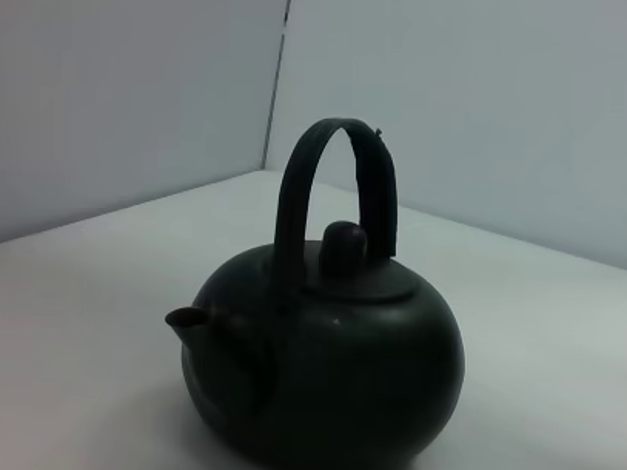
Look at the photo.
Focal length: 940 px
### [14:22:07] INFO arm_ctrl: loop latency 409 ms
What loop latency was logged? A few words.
409 ms

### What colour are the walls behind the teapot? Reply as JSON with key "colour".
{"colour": "light grey"}

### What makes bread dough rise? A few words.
Gas produced by yeast

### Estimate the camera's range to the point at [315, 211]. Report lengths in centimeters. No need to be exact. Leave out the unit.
85

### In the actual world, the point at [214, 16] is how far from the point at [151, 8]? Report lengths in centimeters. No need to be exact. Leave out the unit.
9

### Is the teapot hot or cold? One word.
Unknown

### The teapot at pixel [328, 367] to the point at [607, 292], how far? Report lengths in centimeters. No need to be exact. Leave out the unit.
44

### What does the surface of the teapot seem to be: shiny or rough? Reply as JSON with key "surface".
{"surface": "shiny"}

